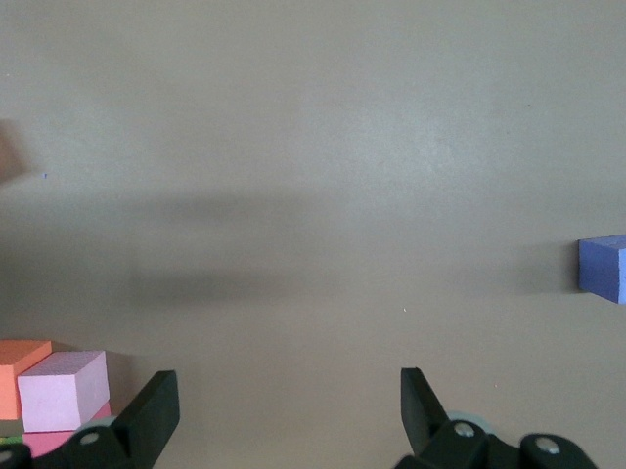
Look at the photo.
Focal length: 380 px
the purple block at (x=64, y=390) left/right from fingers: left 24.9 cm
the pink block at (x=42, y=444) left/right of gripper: left
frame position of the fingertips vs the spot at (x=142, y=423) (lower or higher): higher
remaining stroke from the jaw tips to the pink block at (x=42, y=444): 21.8 cm
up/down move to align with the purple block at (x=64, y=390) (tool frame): down 12.7 cm
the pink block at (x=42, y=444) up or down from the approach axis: down
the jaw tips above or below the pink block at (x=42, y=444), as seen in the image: above
